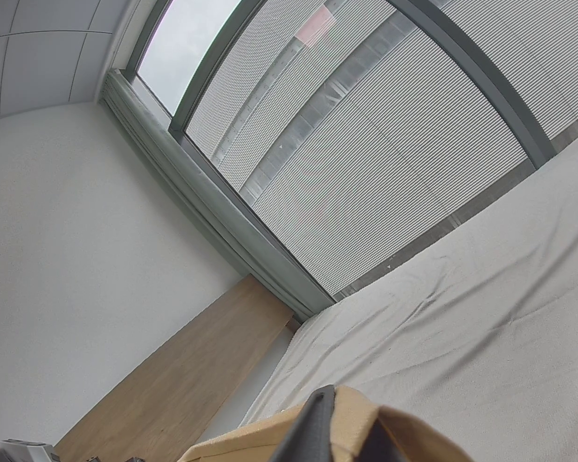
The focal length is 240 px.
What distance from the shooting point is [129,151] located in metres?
1.702

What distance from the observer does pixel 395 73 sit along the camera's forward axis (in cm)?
95.8

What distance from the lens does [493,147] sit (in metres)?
0.826

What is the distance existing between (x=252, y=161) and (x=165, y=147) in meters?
0.592

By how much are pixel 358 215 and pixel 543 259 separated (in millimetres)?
928

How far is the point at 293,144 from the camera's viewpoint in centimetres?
131.2

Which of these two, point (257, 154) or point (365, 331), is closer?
point (365, 331)

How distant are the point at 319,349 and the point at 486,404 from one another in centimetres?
76.1

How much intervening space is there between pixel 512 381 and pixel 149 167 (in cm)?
207.0

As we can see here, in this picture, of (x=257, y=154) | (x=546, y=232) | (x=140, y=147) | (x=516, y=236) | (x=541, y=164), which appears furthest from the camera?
(x=140, y=147)

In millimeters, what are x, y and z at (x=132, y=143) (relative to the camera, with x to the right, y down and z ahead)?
(-1193, -670, 1673)

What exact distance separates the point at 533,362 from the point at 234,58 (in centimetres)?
180.0

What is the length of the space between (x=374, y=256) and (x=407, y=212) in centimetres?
30.6

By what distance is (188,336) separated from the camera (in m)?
1.082

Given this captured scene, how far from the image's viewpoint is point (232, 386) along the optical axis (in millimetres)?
1013

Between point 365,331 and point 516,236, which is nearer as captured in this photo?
point 516,236

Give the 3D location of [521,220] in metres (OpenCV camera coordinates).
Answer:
(0.678, -0.056, 0.514)

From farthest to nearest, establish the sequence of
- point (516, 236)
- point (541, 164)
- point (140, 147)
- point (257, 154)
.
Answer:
point (140, 147)
point (257, 154)
point (541, 164)
point (516, 236)

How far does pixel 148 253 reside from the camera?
1322mm

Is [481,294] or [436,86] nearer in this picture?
[481,294]

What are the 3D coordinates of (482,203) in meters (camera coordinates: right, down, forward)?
(0.884, -0.154, 0.900)

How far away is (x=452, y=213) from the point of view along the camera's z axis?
98.9 centimetres

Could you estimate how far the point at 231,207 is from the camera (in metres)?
1.447
